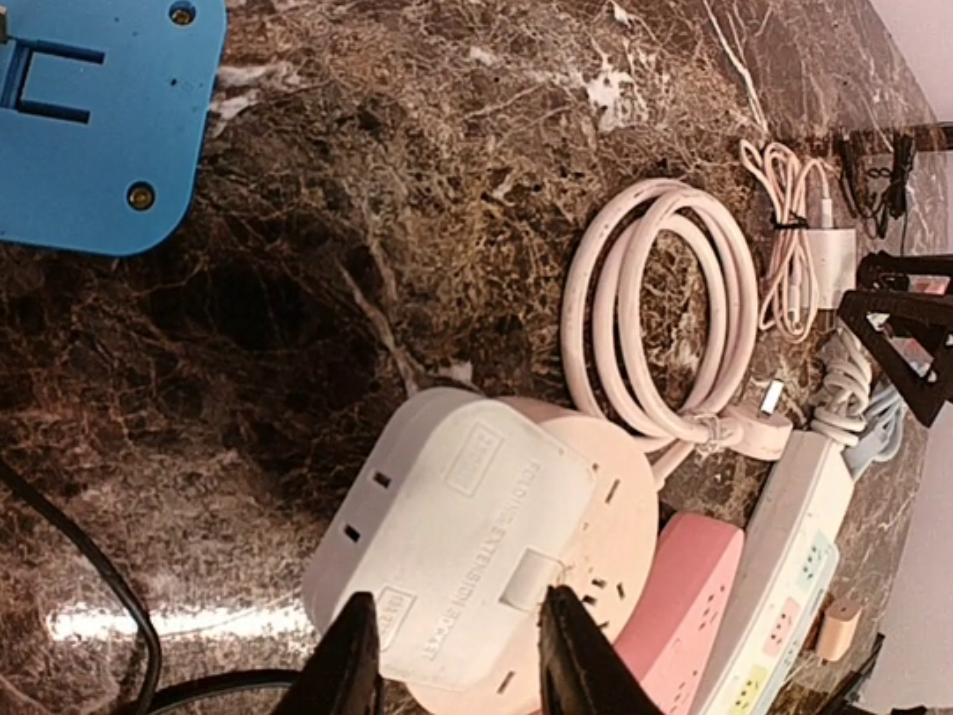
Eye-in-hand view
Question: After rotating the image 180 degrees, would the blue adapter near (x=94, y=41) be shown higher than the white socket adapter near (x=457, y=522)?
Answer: no

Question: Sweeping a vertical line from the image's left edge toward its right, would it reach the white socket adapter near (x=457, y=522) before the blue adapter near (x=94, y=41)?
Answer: no

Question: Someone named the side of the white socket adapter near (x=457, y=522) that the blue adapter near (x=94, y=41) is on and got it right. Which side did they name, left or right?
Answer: left

